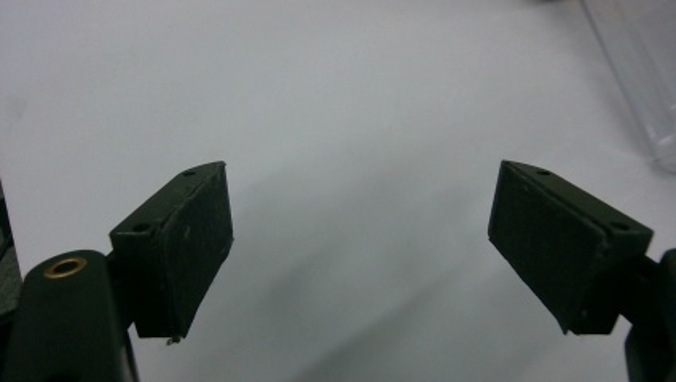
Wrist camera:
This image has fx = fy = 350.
Question: Give me the direct distance from point (295,330) to point (121,245).
Options: 33 mm | 69 mm
Answer: 69 mm

Question: Say how much deeper point (295,330) sits than point (53,271).
Options: 105 mm | 53 mm | 411 mm | 207 mm
Answer: 53 mm

Question: Along the viewing direction, how far away is point (341,341)?
Options: 82 mm | 116 mm
Answer: 116 mm

Question: How far is point (377,112) from point (503,142)?
Options: 14 mm | 28 mm | 55 mm | 7 mm
Answer: 55 mm

Question: How far away does point (121,245) sit from the point where this was shot?
Options: 104 mm | 163 mm | 257 mm | 66 mm
Answer: 66 mm

